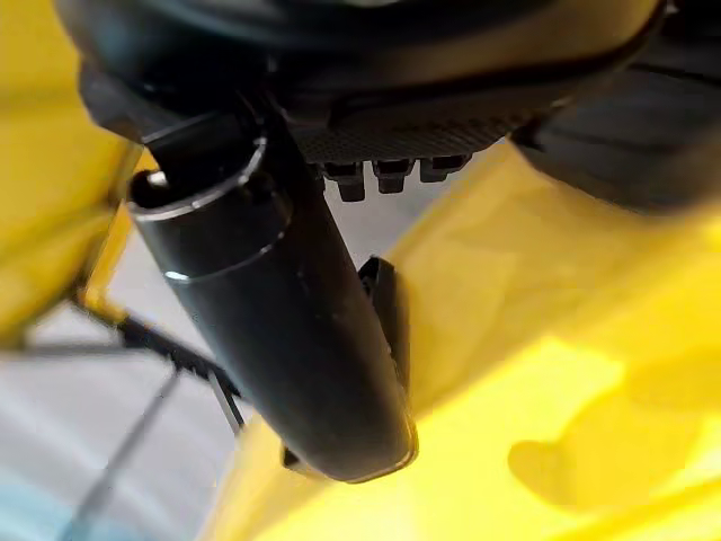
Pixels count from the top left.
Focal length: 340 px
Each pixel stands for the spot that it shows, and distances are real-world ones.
(1) What distance separates the spot at pixel <601, 475> from the spot at pixel <644, 524>?
Solution: 1.8 centimetres
(2) What's the camera's distance to the spot at pixel <508, 438>?
Solution: 14.7 centimetres
(3) is the spot at pixel <528, 361> closer than 20 centimetres to the camera
Solution: yep
